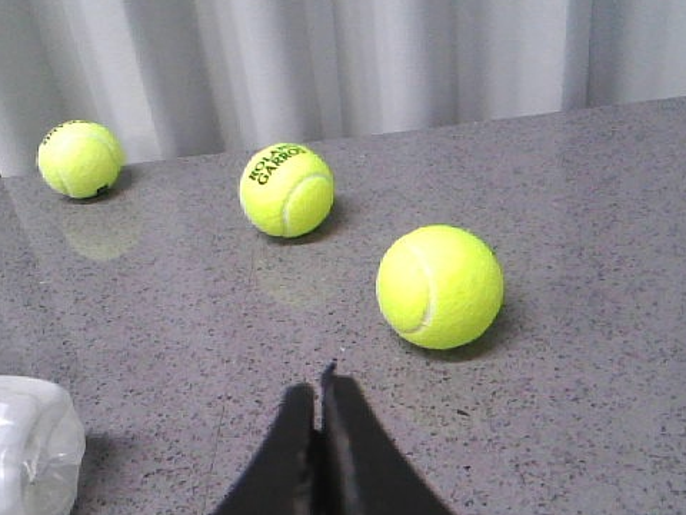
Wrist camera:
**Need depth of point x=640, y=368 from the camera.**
approx. 368 mm

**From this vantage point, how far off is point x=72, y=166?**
approx. 573 mm

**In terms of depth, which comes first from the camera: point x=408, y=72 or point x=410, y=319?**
point x=410, y=319

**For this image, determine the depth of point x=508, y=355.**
approx. 386 mm

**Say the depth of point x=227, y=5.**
approx. 618 mm

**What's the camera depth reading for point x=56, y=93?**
approx. 671 mm

